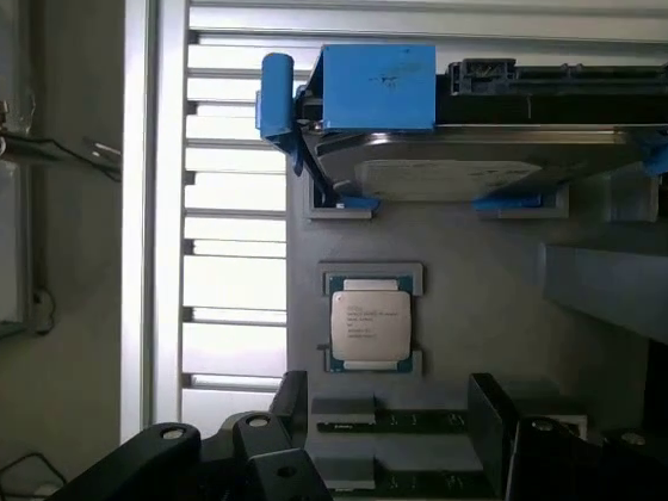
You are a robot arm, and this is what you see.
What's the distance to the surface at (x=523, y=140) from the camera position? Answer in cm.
11.5
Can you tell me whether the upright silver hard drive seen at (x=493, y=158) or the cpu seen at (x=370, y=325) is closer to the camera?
upright silver hard drive
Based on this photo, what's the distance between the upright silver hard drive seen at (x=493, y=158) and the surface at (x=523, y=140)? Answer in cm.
2.0
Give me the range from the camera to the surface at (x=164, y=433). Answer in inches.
4.0
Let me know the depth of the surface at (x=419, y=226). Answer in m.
0.259
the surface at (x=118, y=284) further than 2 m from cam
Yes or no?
no
